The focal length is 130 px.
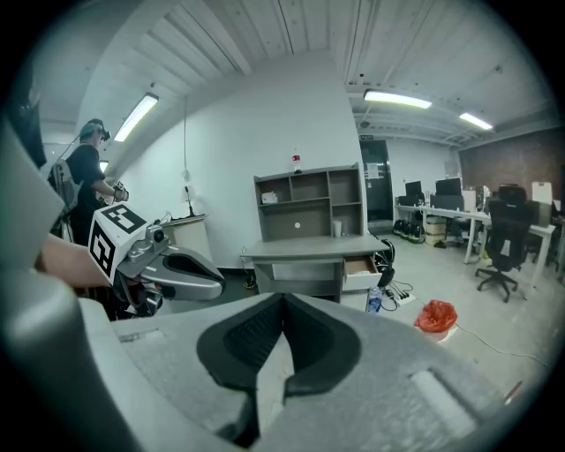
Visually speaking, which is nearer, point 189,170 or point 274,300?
point 274,300

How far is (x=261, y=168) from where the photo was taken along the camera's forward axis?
119.8cm

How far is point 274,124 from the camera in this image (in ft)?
3.613

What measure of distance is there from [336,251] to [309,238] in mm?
381

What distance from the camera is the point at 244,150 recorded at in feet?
3.950

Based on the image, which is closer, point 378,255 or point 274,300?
point 274,300

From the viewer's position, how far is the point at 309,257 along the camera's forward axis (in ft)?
2.725

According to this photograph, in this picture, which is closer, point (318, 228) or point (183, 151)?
point (318, 228)

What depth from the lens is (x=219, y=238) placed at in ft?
4.738

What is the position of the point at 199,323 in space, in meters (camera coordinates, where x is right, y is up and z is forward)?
(-0.040, -0.046, 0.048)

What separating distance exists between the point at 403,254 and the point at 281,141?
2.644 metres

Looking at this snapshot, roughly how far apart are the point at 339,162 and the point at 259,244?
101.9 centimetres

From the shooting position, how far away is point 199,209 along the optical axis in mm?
1446

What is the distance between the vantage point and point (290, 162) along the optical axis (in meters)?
1.137

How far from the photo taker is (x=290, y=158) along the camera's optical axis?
1.130m

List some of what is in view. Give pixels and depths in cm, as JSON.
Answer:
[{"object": "drawer", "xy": [359, 266], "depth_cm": 80.6}]

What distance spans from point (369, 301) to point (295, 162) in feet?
4.462

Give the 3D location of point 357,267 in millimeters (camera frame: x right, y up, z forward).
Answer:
(483, -275, 796)
